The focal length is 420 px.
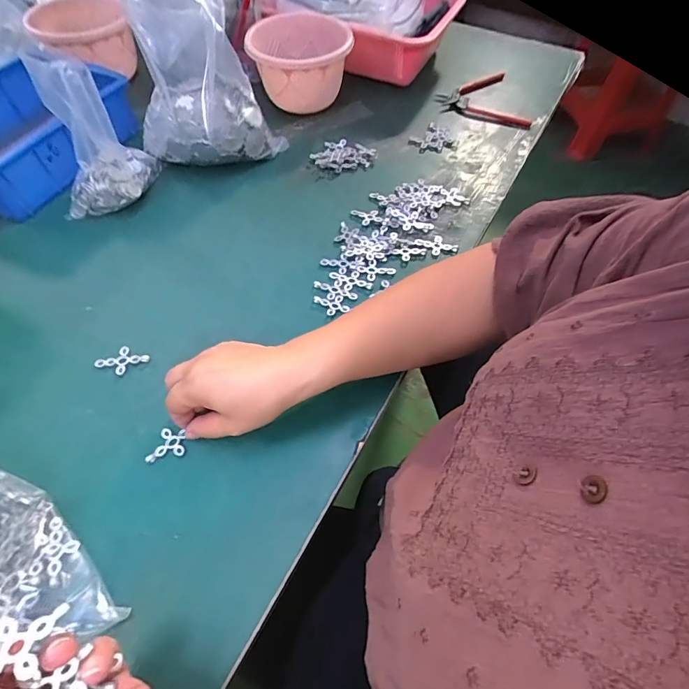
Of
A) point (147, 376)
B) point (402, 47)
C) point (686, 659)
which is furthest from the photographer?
point (402, 47)

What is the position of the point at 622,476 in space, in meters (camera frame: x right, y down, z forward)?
(0.124, 0.059, 0.186)

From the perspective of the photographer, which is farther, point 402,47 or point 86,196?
point 402,47

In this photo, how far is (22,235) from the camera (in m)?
0.487

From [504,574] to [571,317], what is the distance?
15.1 centimetres

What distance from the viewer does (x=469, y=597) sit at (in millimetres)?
196

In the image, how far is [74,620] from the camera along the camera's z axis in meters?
0.282

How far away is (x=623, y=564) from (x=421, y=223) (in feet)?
1.342

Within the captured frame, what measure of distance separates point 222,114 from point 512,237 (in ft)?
1.207

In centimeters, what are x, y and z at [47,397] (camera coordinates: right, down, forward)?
(-27.1, 4.8, 38.0)

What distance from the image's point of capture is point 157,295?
44.0 cm

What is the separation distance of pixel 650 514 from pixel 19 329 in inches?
20.54

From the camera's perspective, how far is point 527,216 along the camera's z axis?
1.065 ft

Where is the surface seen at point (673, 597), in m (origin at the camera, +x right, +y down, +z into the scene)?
(0.118, 0.091, 0.150)

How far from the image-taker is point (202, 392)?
0.309 meters

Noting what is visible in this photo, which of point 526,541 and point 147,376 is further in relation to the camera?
point 147,376

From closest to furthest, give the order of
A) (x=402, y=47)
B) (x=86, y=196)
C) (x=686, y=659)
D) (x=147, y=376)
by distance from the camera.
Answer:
1. (x=686, y=659)
2. (x=147, y=376)
3. (x=86, y=196)
4. (x=402, y=47)

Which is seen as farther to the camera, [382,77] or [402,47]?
[382,77]

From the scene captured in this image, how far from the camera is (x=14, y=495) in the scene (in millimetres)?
295

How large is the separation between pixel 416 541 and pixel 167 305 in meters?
0.331

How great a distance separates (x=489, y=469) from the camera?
240mm

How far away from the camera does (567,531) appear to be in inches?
7.52

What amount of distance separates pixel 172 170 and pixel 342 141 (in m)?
0.230
